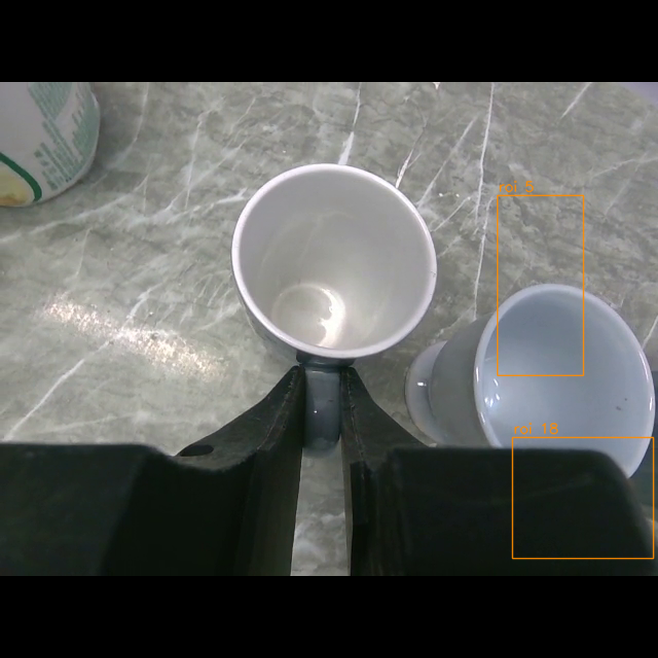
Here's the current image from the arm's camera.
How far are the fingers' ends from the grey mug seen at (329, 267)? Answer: 54 mm.
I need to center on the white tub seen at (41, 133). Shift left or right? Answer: Left for the white tub seen at (41, 133).
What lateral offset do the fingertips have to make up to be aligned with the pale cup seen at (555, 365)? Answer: 111 mm right.
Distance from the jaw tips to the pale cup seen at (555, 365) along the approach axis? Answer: The pale cup seen at (555, 365): 29 mm.
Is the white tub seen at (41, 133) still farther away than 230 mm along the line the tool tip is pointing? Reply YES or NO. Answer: NO.
